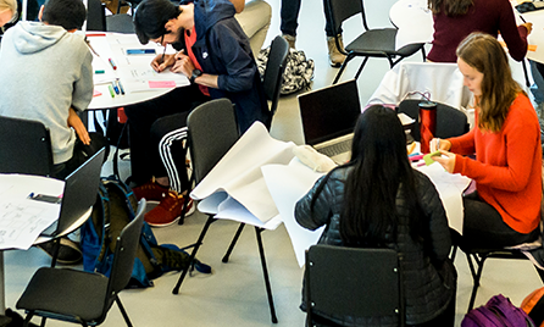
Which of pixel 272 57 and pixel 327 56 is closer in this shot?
pixel 272 57

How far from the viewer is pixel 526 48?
20.6 feet

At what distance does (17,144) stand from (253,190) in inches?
43.3

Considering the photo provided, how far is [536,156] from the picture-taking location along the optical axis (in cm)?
495

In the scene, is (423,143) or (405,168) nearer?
(405,168)

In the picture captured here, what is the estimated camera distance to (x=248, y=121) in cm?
623

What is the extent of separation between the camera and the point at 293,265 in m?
5.90

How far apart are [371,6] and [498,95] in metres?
4.20

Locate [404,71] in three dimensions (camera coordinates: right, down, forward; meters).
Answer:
(0.64, -0.45, 5.99)

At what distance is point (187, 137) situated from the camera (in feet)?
20.1

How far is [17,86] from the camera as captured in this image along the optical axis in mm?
5641

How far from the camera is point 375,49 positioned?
24.0ft

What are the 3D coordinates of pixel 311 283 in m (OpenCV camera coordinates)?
(0.14, 0.44, 4.51)

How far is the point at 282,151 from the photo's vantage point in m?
5.47

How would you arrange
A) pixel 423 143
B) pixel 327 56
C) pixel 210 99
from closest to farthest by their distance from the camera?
pixel 423 143
pixel 210 99
pixel 327 56

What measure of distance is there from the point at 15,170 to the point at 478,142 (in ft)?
6.81

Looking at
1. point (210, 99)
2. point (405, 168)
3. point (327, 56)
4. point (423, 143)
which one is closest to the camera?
point (405, 168)

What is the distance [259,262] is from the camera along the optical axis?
5937 mm

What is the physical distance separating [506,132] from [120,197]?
1.82 metres

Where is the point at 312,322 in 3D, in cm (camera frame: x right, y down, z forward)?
(15, 60, 468)

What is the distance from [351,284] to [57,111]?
1870 mm

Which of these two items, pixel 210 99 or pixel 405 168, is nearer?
pixel 405 168

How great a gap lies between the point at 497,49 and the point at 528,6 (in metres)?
2.19
